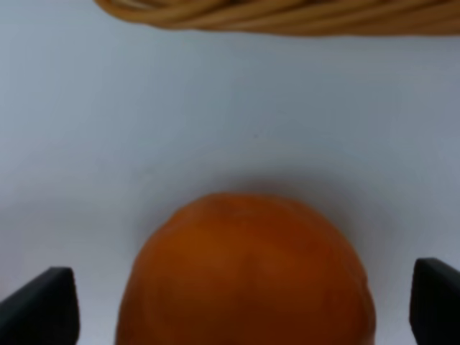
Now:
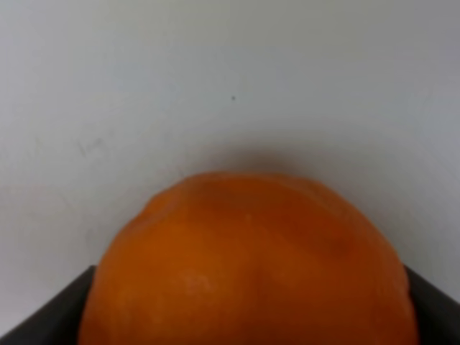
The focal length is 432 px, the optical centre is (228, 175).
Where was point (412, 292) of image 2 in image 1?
on the gripper
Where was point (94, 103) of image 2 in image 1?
[147, 142]
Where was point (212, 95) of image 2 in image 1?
[238, 137]
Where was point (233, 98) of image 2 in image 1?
[255, 139]
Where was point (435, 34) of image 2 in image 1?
[416, 92]
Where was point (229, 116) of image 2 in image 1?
[252, 153]
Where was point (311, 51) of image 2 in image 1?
[317, 103]
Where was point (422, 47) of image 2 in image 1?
[405, 102]
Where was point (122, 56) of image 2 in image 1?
[170, 106]
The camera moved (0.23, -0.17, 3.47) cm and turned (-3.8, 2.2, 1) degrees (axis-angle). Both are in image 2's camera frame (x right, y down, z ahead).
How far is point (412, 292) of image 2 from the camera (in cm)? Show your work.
Match in image 1: it moves with the camera, so can't triangulate
Depth by eye ≈ 11.0 cm
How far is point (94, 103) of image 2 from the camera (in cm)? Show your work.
Match in image 1: (147, 142)
Lens distortion: small
With the camera's turn undone = (147, 142) rotated by (3.8, -2.2, -1) degrees = (128, 114)
Shift in x = 128 − 94 = 34 px
Pixels from centre = 128 − 228 = -100 px
Depth = (focal length × move right − pixels from centre × move ahead) ÷ shift = (432 × 0.23 − (-100) × 3.47) ÷ 34 = (99.36 − (-347)) ÷ 34 = 446.36 ÷ 34 = 13.1 cm
